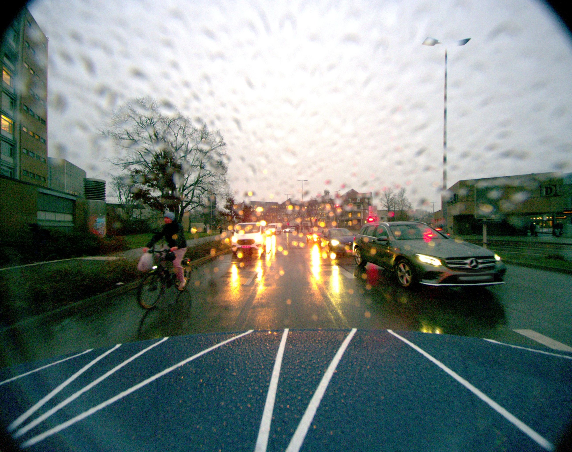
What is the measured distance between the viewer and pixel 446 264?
394 cm

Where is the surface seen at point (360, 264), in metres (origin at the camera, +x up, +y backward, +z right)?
(-1.35, -7.37, 2.68)

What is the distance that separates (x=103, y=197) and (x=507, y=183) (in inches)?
1615

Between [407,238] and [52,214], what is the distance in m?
28.7

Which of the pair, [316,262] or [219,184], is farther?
[219,184]

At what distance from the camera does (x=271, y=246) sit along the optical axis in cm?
1777

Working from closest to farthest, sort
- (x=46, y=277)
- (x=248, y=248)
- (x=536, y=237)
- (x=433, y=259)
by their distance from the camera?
(x=433, y=259)
(x=46, y=277)
(x=248, y=248)
(x=536, y=237)

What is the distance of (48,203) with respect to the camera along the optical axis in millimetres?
18214

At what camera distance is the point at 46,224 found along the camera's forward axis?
17.7 m

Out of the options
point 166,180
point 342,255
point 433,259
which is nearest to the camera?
point 433,259

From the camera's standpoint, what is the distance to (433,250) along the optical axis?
4742mm

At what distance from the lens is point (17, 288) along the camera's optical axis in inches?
154

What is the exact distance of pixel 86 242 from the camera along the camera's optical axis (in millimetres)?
10656

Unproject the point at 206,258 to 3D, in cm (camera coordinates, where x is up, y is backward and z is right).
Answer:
(-162, -1064, -429)

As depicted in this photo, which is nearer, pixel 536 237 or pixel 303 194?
pixel 536 237

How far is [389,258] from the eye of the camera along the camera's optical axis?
209 inches

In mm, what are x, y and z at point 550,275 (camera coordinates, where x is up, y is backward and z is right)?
(-1399, -5997, 7874)

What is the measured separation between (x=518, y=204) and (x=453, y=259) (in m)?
32.8

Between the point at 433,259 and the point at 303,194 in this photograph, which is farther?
the point at 303,194

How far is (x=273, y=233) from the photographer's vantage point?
139 feet

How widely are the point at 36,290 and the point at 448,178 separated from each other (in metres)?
16.6

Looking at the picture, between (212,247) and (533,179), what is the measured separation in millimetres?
36840

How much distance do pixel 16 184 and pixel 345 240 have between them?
23.7 metres
